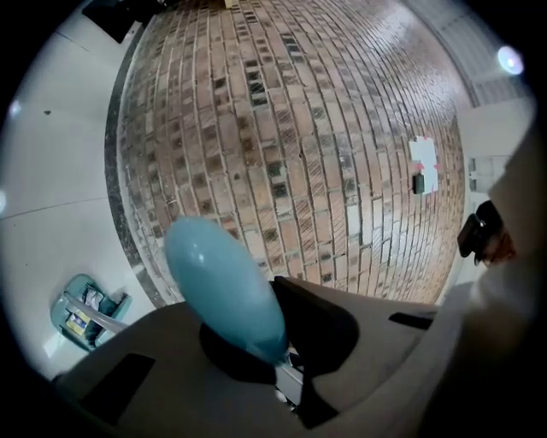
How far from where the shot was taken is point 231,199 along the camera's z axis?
0.39m

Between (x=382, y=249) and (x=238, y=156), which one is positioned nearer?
(x=238, y=156)

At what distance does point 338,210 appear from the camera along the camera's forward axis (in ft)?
1.36

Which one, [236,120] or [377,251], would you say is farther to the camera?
[377,251]

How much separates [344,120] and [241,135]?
35.2cm

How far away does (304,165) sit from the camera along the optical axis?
14.89 inches

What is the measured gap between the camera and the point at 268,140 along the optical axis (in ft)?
1.17

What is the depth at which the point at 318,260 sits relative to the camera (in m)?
0.45

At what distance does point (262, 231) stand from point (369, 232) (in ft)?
1.35

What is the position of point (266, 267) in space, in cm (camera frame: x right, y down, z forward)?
(-3.1, 18.1, 44.0)

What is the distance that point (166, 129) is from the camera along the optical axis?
1.040 feet

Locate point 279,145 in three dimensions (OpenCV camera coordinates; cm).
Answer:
(1.2, -21.3, 36.2)

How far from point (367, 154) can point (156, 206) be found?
77.6cm

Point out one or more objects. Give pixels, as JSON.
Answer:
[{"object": "pan", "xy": [84, 310]}]

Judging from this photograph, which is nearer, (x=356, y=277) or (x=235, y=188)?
(x=235, y=188)

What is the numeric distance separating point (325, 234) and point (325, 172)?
0.21m

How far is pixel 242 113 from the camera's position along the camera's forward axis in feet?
1.09

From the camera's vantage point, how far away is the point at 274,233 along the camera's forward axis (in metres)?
0.42
